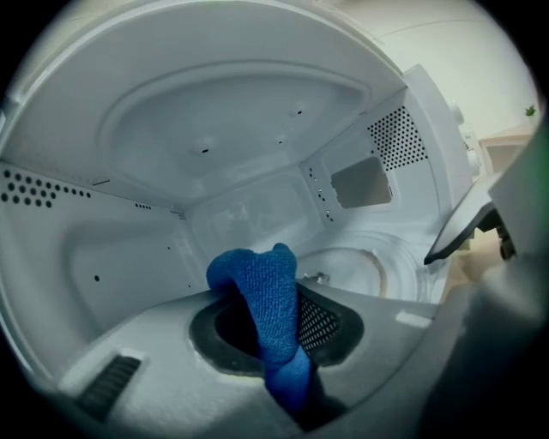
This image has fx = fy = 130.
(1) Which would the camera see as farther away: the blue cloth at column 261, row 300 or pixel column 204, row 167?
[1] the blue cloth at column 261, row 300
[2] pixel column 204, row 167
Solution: 2
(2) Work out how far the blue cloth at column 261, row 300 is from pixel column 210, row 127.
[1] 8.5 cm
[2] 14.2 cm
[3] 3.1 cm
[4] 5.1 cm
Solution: 2
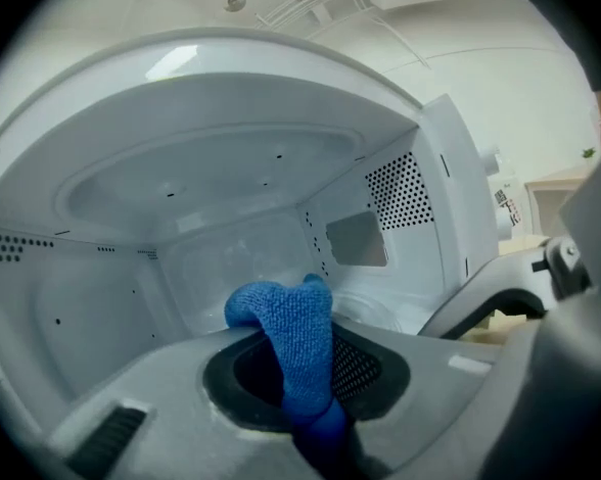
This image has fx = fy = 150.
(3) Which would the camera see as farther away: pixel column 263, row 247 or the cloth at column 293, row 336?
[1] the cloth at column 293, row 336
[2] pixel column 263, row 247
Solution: 2
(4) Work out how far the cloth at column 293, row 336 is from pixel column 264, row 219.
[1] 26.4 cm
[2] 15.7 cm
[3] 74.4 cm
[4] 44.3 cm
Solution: 1
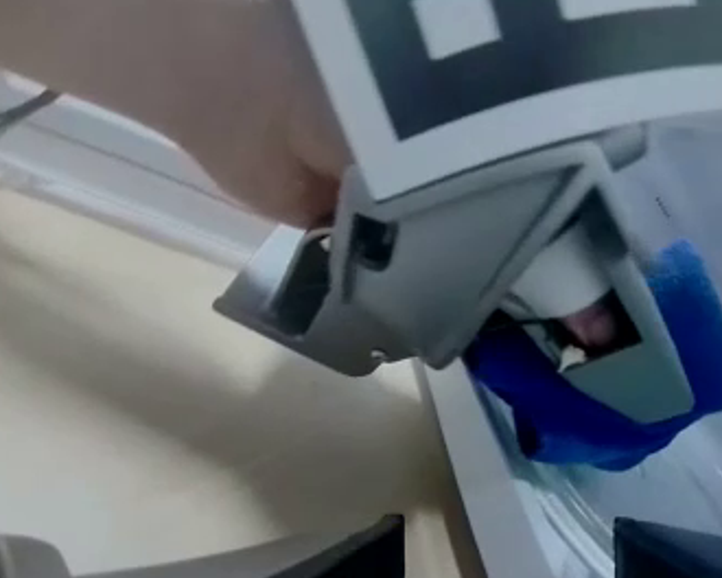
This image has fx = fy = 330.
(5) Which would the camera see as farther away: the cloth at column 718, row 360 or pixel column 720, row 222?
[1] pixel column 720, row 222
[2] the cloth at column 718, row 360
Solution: 1
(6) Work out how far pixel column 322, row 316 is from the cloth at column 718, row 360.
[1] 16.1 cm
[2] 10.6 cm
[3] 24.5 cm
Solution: 1
